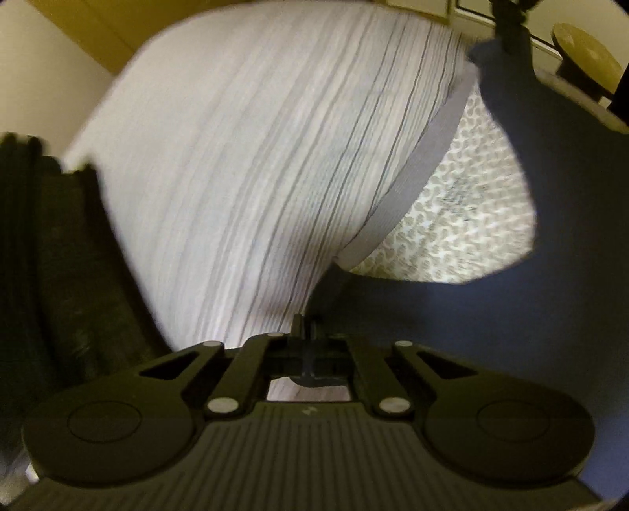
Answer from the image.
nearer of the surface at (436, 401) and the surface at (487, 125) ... The surface at (436, 401)
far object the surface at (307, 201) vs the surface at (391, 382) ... The surface at (307, 201)
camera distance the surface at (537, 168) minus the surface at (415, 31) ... -3.7 centimeters
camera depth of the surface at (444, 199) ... 16.8 centimeters
